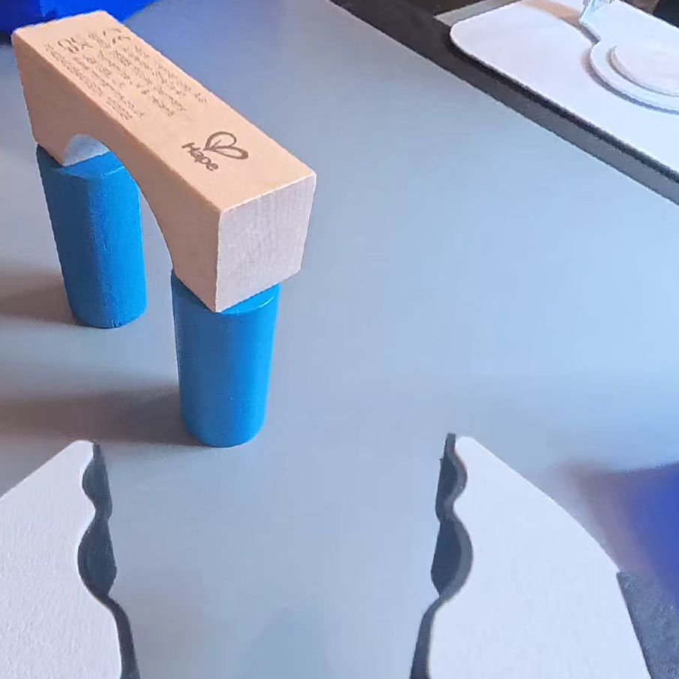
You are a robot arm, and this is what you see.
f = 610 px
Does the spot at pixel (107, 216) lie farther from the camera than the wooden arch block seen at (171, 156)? Yes
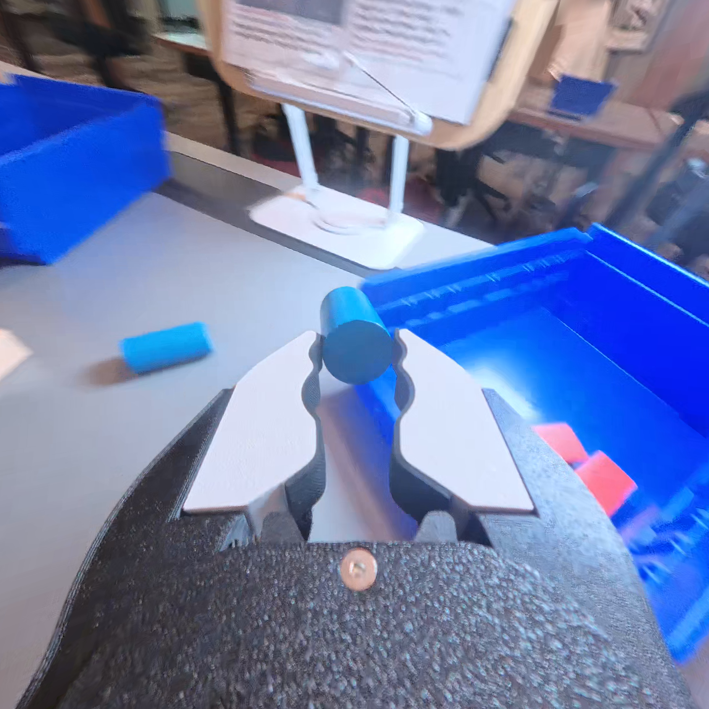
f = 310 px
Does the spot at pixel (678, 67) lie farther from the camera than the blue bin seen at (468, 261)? Yes
